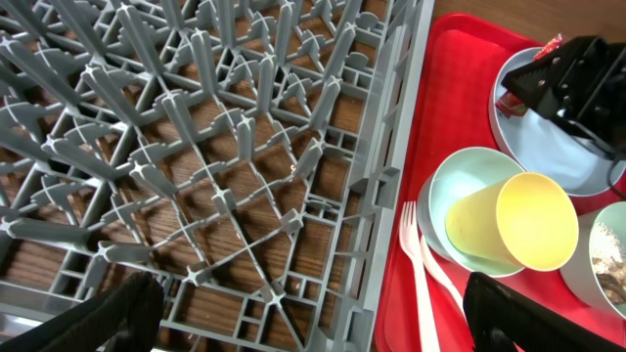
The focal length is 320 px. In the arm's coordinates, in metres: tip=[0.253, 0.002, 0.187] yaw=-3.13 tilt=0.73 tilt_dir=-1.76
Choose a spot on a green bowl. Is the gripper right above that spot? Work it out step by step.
Green bowl: pixel (460, 186)
Where the gripper would land: (270, 269)
Error right in the picture ≈ 0.195 m
Error up in the picture ≈ 0.087 m
Picture right, in the arm's axes = (cos(yaw), sin(yaw)) = (cos(-3.13), sin(-3.13)) = (-1.000, -0.012)
Picture up, in the arm's axes = (-sin(yaw), cos(yaw)) = (0.012, -1.000)
Move = error right × picture right + error up × picture up = 0.195 × (-1.000, -0.012) + 0.087 × (0.012, -1.000) = (-0.194, -0.089) m
Goal = tip + move = (0.253, 0.002) + (-0.194, -0.089) = (0.059, -0.087) m
Distance to move = √((-0.194)² + (-0.089)²) = 0.213 m
Lined up (within 0.02 m)? 0.213 ≥ 0.02, so no
